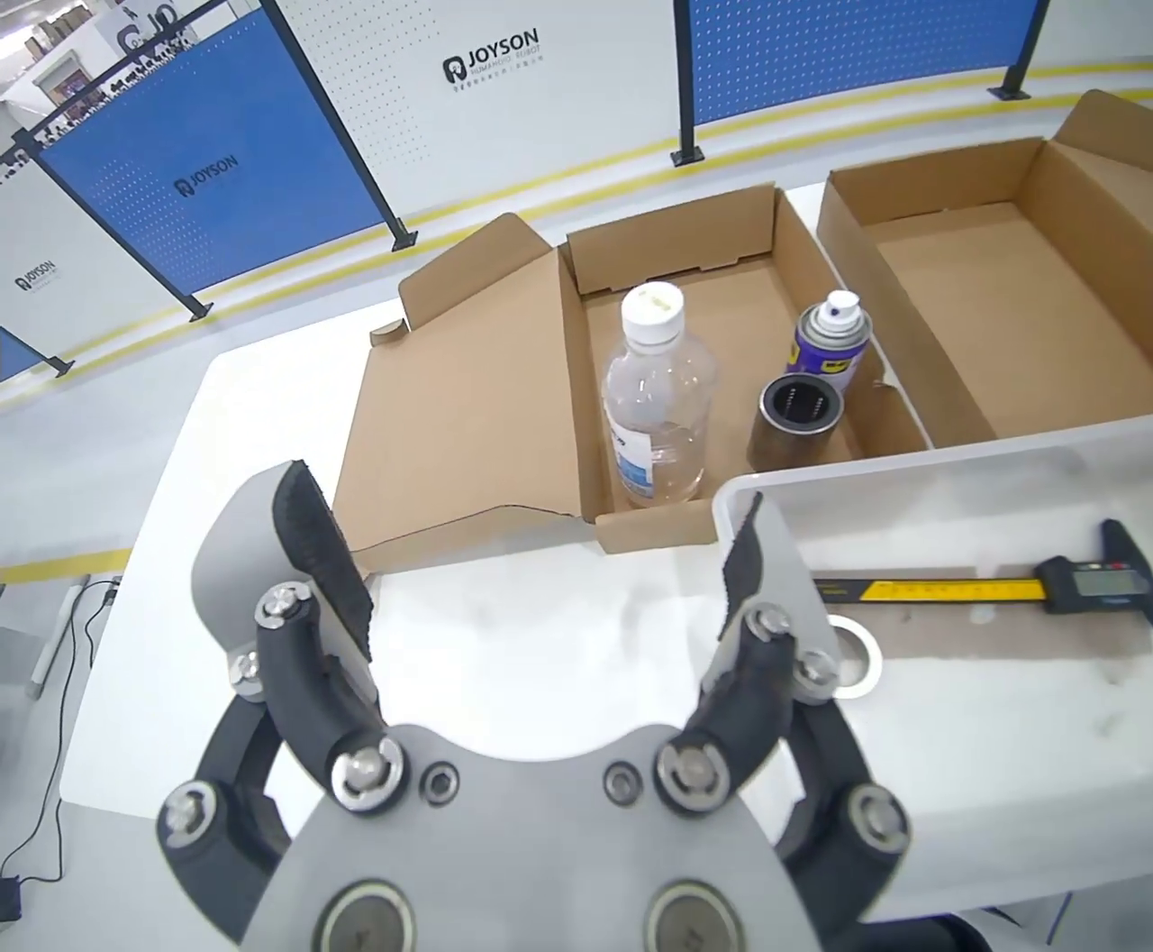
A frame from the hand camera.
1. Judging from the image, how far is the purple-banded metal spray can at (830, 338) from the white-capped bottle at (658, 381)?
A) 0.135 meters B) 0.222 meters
A
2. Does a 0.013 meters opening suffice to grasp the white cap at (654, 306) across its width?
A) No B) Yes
A
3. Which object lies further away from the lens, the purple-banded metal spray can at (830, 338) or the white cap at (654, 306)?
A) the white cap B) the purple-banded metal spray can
B
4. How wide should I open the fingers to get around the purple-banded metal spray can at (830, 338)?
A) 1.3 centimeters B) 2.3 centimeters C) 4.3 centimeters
C
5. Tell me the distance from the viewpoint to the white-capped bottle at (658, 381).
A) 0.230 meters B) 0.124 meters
A
